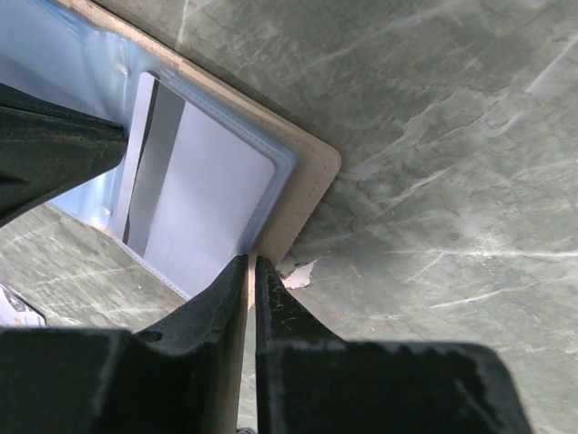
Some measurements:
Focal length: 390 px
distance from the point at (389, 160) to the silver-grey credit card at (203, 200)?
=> Around 2.8 in
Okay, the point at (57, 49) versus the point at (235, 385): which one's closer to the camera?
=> The point at (235, 385)
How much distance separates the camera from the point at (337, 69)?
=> Around 4.2 in
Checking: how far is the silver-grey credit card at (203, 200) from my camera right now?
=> Around 5.8 in
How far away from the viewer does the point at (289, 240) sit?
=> Around 5.6 in
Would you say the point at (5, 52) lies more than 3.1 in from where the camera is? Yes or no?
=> Yes
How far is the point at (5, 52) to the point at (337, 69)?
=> Around 5.3 in
